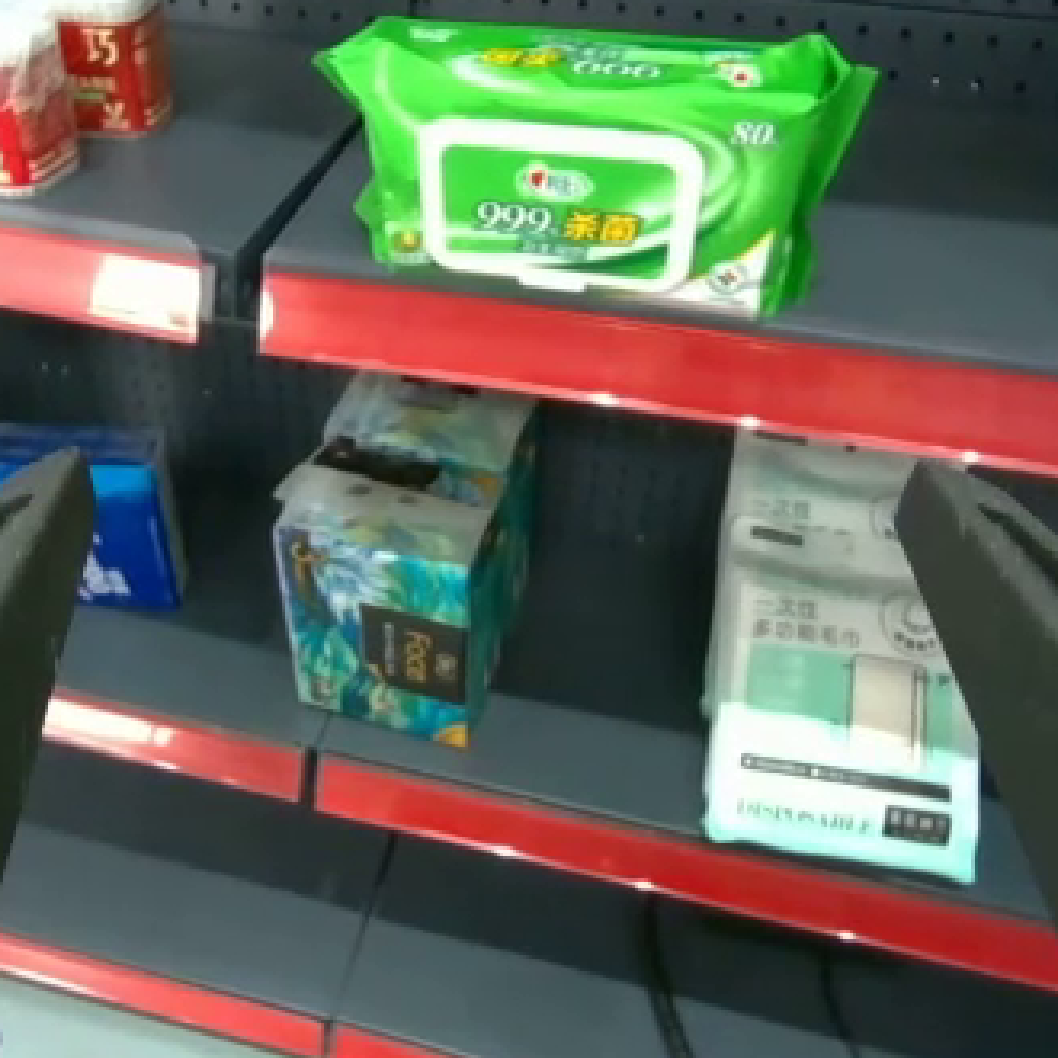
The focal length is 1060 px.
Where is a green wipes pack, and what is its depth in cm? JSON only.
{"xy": [601, 158], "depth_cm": 41.6}
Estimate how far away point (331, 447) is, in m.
0.708
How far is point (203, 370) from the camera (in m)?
0.904
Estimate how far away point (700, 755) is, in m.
0.763
